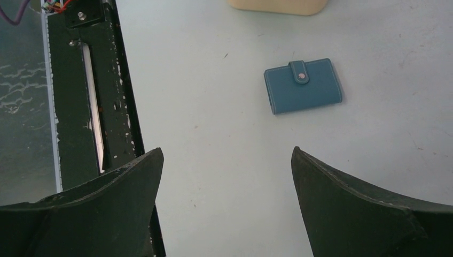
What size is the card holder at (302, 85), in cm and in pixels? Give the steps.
True size ≈ 10.7 cm
Edge pixels: (267, 91), (337, 78)
Size in the image = √((337 - 267)² + (91 - 78)²) = 71 px
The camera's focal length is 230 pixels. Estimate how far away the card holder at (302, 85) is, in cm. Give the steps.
Distance from the camera = focal length · true size / size in the image = 230 · 10.7 / 71 = 34.7 cm
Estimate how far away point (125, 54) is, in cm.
41.3
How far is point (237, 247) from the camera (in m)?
0.32
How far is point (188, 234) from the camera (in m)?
0.32
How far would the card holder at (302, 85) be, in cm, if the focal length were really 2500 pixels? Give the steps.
Distance from the camera = focal length · true size / size in the image = 2500 · 10.7 / 71 = 376.8 cm
